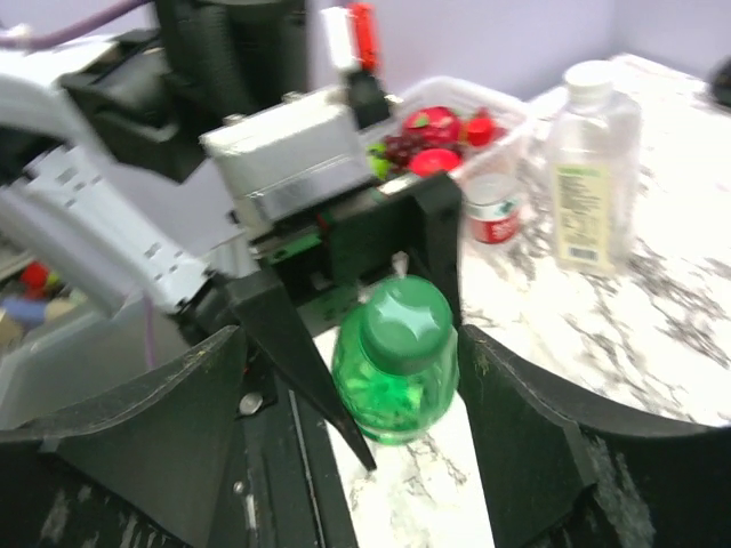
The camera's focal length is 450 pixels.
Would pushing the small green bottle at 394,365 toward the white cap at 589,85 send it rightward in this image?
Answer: yes
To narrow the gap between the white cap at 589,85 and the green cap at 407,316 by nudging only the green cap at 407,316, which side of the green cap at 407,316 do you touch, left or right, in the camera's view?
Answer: left
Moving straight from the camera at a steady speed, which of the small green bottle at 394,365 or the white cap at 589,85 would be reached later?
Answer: the white cap
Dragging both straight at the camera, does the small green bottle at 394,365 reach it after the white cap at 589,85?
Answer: no
